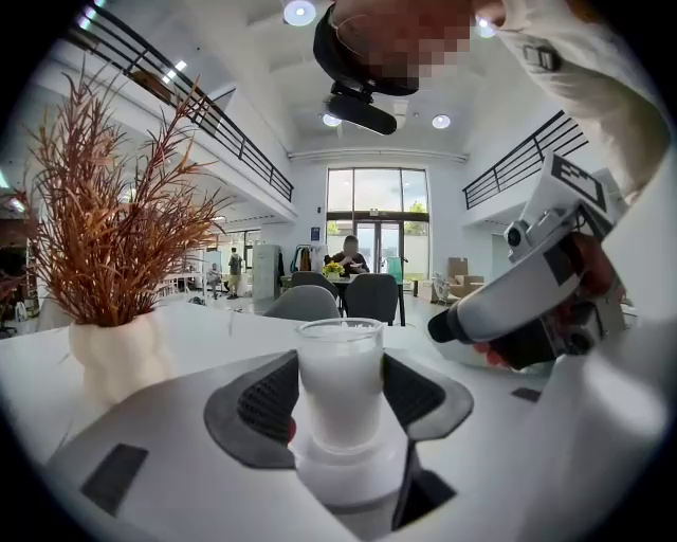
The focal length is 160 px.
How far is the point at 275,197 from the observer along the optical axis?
3.856 metres

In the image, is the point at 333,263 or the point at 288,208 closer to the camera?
the point at 333,263

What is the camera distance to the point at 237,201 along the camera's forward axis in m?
3.486

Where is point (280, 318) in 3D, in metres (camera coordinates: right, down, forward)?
(-0.248, 0.205, 0.654)

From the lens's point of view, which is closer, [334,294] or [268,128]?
[334,294]

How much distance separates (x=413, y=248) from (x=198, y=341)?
5541mm

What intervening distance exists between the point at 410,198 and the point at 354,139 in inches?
108.68

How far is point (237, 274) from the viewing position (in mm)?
5200

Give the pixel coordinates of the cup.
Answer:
(341,387)

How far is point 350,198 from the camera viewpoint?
515.5cm

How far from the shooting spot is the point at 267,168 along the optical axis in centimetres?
372.0

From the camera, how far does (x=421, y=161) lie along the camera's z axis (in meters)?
4.475

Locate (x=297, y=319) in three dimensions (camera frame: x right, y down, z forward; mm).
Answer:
(-170, 204, 646)

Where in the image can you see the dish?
[349, 480]

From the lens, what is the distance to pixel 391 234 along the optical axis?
16.601 feet

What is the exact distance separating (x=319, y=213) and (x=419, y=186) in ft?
11.633

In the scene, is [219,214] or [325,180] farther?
[325,180]

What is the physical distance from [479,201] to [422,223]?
6.474 feet

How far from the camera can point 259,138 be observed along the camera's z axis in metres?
3.267
